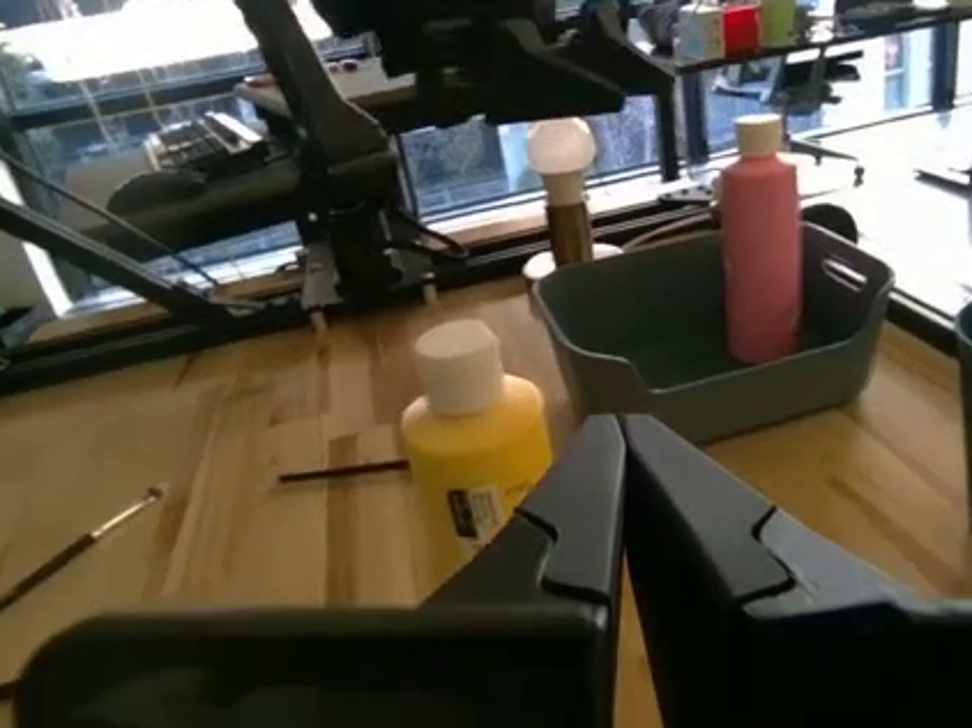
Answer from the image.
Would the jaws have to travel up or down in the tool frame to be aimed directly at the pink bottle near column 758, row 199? Down
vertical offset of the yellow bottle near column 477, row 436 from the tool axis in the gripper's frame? Down 6.7 cm
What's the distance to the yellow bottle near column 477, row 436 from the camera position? 24.1 cm
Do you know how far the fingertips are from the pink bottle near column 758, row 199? 38.3 cm
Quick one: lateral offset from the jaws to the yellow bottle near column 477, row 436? Left 3.8 cm
